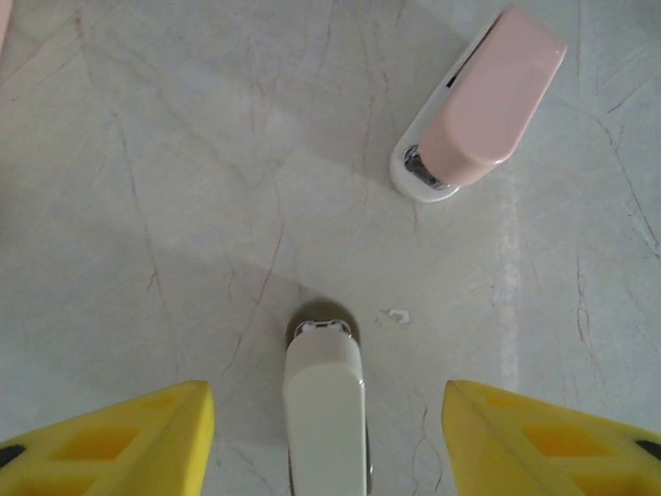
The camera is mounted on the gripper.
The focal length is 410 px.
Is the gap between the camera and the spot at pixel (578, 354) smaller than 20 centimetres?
Yes
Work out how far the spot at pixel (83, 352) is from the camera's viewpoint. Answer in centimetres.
The depth is 15 centimetres.
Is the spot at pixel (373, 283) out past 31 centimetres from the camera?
No
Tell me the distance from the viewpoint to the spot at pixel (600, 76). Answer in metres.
Roughly 0.15 metres from the viewpoint.
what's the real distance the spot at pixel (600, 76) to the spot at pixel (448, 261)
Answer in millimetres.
It comes to 90 millimetres.
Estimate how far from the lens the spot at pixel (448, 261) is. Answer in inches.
6 inches.
